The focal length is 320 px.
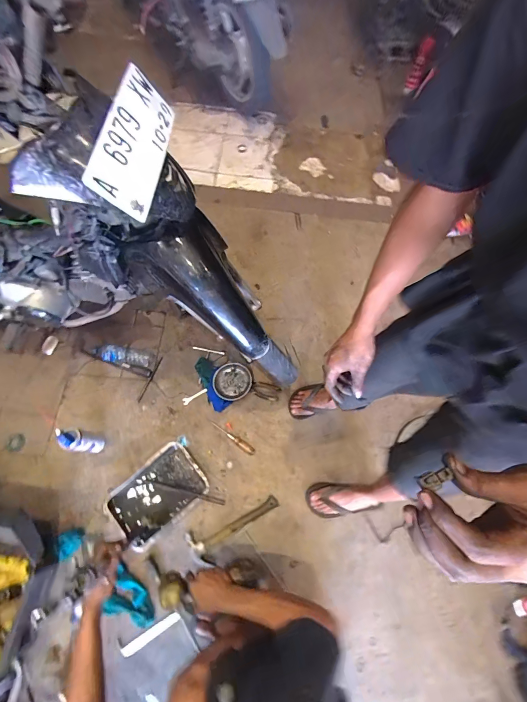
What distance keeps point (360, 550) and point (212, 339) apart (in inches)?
36.67

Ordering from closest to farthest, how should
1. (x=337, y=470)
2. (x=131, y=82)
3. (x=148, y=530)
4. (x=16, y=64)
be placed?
(x=16, y=64), (x=131, y=82), (x=148, y=530), (x=337, y=470)

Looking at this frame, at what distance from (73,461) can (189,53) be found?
1990 mm

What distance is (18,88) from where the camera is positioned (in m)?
0.470

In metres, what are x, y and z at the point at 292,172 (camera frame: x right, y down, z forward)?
(0.151, -0.953, 1.680)

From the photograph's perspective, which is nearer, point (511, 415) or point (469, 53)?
point (469, 53)

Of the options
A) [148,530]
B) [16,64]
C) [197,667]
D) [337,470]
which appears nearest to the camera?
[16,64]

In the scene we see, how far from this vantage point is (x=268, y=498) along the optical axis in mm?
1131

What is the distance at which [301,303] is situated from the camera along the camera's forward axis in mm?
1417

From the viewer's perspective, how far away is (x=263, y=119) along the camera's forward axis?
1.841 m

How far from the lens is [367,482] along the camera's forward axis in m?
1.177

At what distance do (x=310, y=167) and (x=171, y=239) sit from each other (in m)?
1.358

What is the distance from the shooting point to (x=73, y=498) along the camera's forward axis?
3.769 ft

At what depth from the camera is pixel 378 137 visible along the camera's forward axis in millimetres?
1769

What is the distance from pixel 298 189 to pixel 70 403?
1.436m

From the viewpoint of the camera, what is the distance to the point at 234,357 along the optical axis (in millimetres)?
1316

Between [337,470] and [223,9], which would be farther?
[223,9]

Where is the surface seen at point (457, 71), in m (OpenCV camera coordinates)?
(0.155, -0.223, 0.248)

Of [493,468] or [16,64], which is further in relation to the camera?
[493,468]

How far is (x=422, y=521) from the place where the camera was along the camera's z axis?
0.238 metres

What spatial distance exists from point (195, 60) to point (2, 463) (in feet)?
6.717

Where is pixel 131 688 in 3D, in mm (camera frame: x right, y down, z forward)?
(-377, 960, 944)

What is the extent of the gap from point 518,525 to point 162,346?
1.245 meters
